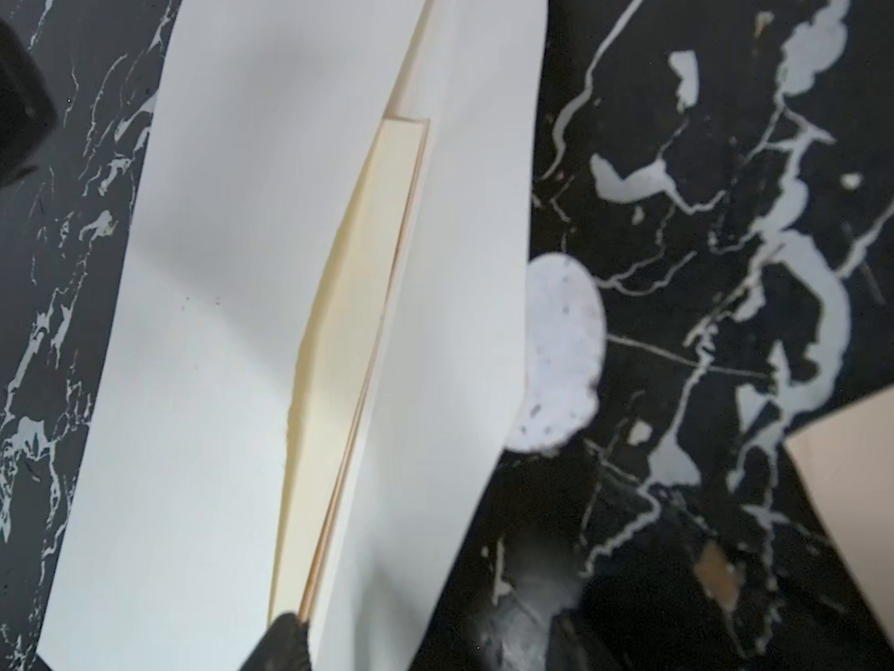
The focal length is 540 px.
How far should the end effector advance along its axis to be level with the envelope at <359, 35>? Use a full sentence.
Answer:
Projected onto the approach axis, the distance from the fingertips to the envelope at <359, 35> comes to 9.5 cm.
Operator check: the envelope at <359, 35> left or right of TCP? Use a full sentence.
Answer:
To bring the tool in line with the envelope at <359, 35>, nudge it left.
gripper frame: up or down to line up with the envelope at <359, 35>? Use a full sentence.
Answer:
For pointing at the envelope at <359, 35>, the required vertical shift in the end effector's frame is up.
